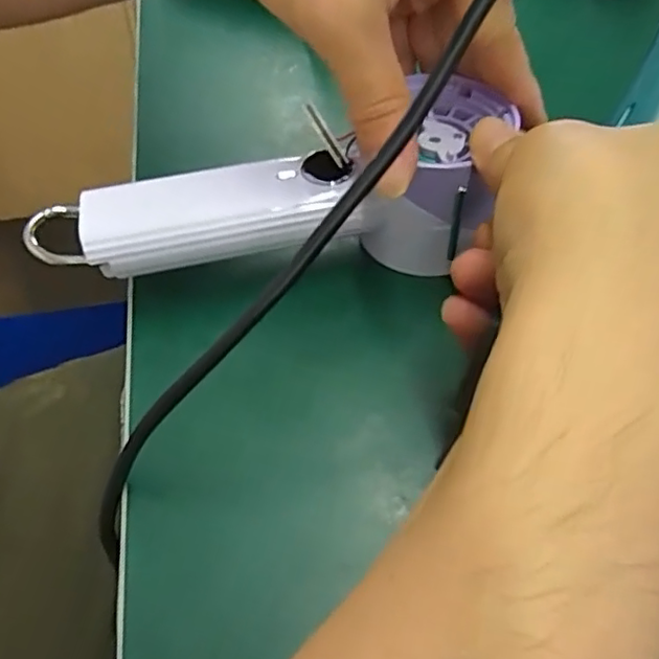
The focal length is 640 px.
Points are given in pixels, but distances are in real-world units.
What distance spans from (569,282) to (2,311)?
2.874ft

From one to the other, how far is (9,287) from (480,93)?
2.410 ft

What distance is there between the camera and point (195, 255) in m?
0.250

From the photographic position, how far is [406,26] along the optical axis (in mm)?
268

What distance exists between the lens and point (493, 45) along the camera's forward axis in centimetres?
23.8

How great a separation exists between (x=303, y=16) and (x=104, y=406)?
0.286 m

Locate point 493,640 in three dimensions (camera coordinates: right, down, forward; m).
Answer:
(0.022, 0.043, 0.087)

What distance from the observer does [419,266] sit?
27.2 centimetres

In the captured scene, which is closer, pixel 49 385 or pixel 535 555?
pixel 535 555

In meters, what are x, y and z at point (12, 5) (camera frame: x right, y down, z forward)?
(-0.147, -0.150, 0.295)

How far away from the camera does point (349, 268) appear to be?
0.281m

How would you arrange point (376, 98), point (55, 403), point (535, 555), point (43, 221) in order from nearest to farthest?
point (535, 555), point (376, 98), point (43, 221), point (55, 403)

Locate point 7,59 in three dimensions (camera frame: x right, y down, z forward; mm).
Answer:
(-276, -232, 546)

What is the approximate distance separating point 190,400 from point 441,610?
173 millimetres

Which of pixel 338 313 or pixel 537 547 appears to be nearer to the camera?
pixel 537 547

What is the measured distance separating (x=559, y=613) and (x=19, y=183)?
61.9cm

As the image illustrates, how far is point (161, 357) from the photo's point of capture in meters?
0.261

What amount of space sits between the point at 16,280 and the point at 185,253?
0.664 m

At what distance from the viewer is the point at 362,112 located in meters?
0.220

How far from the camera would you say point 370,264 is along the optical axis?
0.922ft

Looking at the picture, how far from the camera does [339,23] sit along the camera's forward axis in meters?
0.200

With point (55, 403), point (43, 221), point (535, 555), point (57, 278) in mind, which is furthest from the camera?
point (57, 278)

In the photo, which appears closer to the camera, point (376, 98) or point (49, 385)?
point (376, 98)
